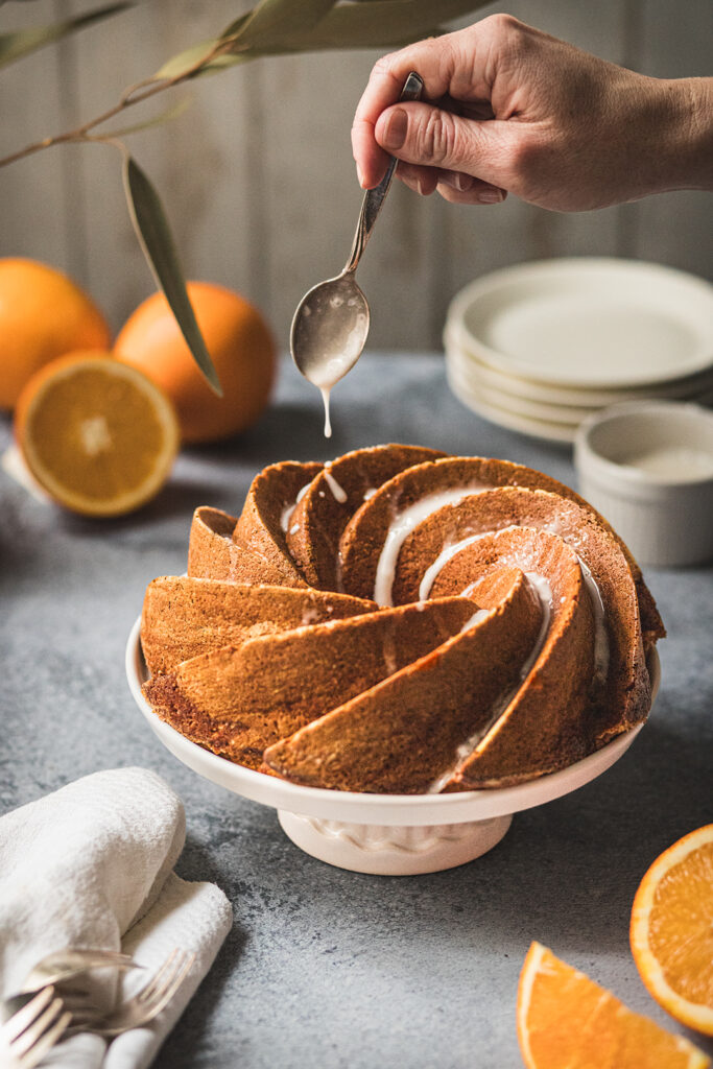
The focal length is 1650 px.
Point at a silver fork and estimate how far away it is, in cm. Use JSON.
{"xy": [139, 1000], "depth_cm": 61.5}
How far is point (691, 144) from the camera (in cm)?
78.0
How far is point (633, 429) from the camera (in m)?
0.96
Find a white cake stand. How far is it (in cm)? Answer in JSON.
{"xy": [379, 815], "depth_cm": 62.7}
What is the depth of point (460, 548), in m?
0.71
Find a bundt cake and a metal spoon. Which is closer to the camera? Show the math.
Bundt cake: at (402, 624), depth ≈ 64.7 cm
Metal spoon: at (341, 299), depth ≈ 77.2 cm
Compare the depths: 64.7 < 77.2
Answer: bundt cake
